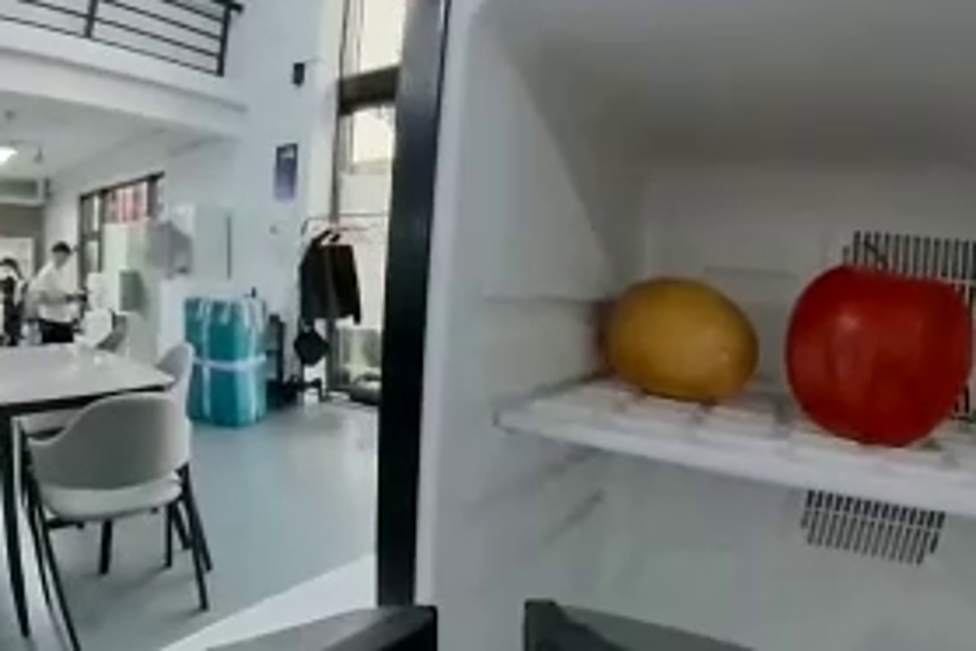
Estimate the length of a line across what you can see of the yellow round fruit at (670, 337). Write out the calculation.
Real size ≈ 7.4 cm
Edges: (606, 327), (758, 352)
Size in pixels = √((758 - 606)² + (352 - 327)²) = 154 px
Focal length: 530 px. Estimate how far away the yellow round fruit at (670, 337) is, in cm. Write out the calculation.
Depth = focal length · real size / size in pixels = 530 · 7.4 / 154 = 25.5 cm
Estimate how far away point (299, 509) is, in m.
2.277
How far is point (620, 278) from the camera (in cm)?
30.2
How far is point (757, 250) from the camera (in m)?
0.291
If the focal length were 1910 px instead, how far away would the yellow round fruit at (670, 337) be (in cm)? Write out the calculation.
Depth = focal length · real size / size in pixels = 1910 · 7.4 / 154 = 91.8 cm
